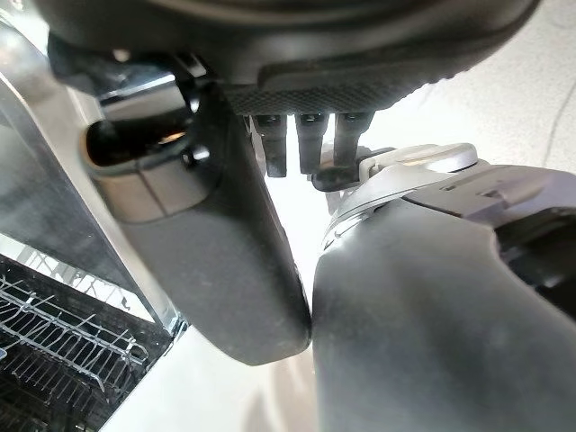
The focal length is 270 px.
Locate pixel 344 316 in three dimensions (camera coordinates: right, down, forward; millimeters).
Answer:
(16, 26, 76)

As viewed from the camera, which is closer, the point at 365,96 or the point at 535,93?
the point at 365,96

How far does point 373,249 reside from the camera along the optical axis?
0.09m

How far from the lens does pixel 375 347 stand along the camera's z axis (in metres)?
0.07

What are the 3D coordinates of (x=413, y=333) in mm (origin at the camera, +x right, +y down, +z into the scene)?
(29, 25, 62)

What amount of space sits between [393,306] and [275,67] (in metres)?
0.06

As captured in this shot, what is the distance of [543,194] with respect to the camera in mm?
77

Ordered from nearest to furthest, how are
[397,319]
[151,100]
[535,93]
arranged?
[151,100]
[397,319]
[535,93]

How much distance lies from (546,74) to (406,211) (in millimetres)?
767

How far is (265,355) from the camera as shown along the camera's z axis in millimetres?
86

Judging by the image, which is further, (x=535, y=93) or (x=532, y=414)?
(x=535, y=93)

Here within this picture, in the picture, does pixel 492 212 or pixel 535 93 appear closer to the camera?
pixel 492 212

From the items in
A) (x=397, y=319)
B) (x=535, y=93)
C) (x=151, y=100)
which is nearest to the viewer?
(x=151, y=100)

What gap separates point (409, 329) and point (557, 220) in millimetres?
45

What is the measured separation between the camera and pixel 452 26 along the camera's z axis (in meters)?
0.05

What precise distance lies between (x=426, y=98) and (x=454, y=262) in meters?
0.71

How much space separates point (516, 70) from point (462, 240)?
767 millimetres

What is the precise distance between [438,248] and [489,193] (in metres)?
0.03

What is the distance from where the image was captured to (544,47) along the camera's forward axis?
1.879 feet

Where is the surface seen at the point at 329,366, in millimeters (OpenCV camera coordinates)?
(12, 38, 73)

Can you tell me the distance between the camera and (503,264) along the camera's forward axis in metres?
0.06

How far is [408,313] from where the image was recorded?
6.6 cm

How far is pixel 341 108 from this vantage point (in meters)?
0.07
